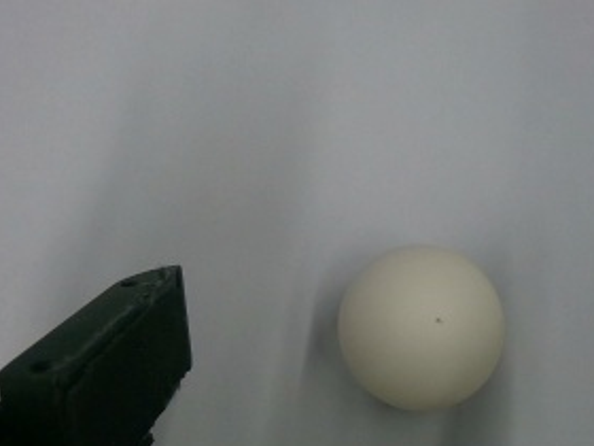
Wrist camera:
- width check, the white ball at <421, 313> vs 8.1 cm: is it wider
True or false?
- false
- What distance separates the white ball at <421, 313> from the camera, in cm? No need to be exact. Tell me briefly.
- In this image, the depth of the white ball at <421, 313> is roughly 9 cm.
